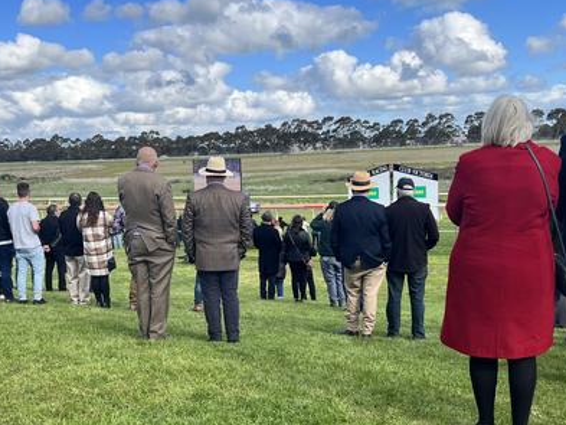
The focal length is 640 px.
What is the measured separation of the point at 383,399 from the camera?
16.2 ft

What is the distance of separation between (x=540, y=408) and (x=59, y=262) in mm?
10193

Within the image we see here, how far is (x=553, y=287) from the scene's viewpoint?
3.86 metres

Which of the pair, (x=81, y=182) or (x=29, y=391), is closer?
(x=29, y=391)

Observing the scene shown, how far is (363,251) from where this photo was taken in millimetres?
7777

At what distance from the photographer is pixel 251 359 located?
6022mm

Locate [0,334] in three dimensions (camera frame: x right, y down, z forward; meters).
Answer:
(-2.95, 1.28, 6.59)

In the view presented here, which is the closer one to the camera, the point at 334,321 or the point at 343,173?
the point at 334,321

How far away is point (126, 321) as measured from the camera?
8220mm

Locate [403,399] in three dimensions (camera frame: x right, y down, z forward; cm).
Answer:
(91, 142, 496)

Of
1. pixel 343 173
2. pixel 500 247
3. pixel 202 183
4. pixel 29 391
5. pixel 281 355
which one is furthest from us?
pixel 343 173

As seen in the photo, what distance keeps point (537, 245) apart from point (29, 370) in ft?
12.9

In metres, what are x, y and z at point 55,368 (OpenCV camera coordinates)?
(-1.90, 1.30, 5.28)

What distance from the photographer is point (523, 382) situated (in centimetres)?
392

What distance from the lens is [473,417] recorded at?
4.60m

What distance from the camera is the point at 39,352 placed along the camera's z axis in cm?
582

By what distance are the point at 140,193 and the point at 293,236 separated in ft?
26.6

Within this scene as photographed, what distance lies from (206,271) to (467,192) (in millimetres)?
3623

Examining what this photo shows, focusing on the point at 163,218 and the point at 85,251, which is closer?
the point at 163,218

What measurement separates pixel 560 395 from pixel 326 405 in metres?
2.15

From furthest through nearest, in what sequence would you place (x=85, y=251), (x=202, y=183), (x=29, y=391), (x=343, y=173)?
(x=343, y=173) > (x=202, y=183) > (x=85, y=251) > (x=29, y=391)

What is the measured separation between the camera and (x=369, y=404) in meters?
4.78

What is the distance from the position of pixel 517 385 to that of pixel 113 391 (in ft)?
9.17
